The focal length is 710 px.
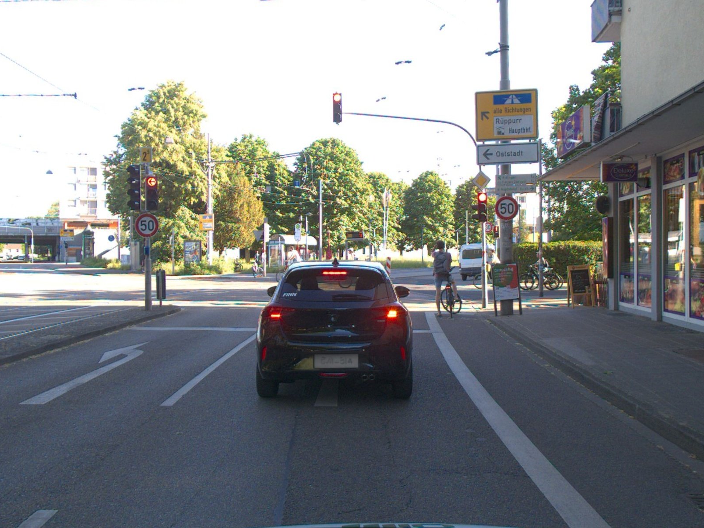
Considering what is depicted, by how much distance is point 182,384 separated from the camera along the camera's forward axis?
27.8ft

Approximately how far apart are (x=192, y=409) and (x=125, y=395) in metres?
1.14

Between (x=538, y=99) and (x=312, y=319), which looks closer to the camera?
(x=312, y=319)

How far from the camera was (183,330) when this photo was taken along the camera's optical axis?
14101 mm

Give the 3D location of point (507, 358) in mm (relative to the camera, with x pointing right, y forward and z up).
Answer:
(2304, 10540, -1343)

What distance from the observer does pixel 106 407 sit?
7153 mm

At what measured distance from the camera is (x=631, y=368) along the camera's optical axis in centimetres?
859

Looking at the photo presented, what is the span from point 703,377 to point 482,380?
2.47 metres

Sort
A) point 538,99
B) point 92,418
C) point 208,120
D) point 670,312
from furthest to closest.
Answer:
point 208,120, point 538,99, point 670,312, point 92,418

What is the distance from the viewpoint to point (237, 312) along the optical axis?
60.8 ft

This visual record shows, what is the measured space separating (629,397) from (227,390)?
170 inches

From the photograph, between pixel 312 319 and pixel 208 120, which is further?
pixel 208 120

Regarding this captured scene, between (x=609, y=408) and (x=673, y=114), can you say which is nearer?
(x=609, y=408)

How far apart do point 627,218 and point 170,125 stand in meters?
47.8

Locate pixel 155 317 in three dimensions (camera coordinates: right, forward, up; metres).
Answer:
(-4.60, 16.73, -1.19)

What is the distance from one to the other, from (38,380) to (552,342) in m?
7.54

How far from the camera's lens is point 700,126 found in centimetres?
1094

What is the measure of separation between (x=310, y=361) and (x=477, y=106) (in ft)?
40.6

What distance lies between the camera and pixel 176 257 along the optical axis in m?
62.4

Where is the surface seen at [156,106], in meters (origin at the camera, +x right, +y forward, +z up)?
(-16.32, 59.40, 12.55)

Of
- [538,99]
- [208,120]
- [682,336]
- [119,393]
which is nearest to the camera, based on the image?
[119,393]

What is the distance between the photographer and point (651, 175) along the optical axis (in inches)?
574

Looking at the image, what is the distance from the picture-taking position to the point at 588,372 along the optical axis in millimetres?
8691
